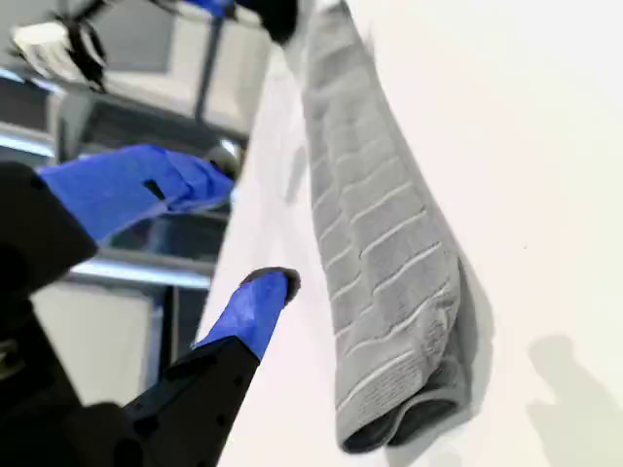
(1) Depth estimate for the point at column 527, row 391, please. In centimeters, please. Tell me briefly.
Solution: That's 17.0 centimeters.
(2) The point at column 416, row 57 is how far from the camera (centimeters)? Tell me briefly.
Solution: Depth: 28.8 centimeters.
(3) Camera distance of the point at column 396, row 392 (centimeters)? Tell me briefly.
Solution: It's about 18.5 centimeters away.
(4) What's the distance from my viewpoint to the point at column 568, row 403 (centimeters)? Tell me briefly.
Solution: Estimated at 15.5 centimeters.
